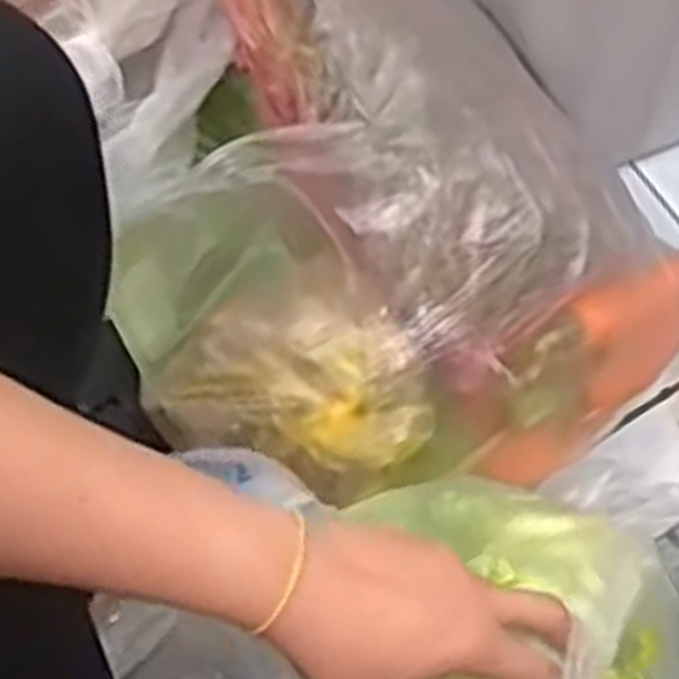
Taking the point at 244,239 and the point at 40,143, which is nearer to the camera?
the point at 40,143

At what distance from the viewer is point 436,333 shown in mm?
737

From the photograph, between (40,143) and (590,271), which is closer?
(40,143)

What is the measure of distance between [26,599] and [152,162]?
307 millimetres

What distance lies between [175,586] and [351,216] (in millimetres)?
327

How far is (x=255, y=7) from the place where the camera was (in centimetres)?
76.9

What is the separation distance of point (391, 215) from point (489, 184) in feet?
0.22

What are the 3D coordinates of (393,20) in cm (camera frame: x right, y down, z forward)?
(3.3, -19.4, 73.6)

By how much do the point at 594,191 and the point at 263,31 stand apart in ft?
0.82

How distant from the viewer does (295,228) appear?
2.432ft

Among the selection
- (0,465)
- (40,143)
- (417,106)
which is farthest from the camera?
(417,106)

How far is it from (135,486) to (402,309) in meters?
0.31

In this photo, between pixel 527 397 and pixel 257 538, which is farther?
pixel 527 397

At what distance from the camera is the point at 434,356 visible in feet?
2.42

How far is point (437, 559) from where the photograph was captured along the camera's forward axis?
1.697 feet

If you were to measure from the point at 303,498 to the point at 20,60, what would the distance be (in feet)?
0.78

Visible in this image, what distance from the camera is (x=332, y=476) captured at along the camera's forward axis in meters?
0.76

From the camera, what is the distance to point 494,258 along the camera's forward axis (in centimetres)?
74.9

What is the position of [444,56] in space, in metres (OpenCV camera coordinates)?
(0.065, -0.174, 0.743)

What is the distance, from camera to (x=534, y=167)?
0.78 meters

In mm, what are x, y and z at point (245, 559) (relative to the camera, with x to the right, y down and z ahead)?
(-37, 88, 475)

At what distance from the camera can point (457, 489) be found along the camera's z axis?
696 millimetres

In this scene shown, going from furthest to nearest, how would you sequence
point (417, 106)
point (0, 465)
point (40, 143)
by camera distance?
point (417, 106) → point (40, 143) → point (0, 465)
